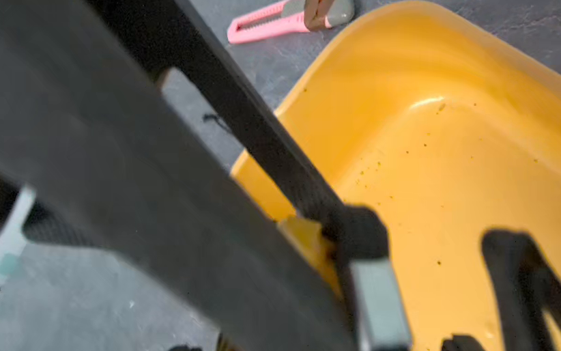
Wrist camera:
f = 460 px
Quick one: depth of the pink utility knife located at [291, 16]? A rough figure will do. ~0.37 meters
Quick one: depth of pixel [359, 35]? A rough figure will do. ~0.23 meters
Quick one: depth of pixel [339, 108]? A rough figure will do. ~0.26 meters
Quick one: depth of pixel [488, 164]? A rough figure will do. ~0.22 meters
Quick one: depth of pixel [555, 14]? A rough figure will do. ~0.22 meters
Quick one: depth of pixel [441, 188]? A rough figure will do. ~0.23 meters
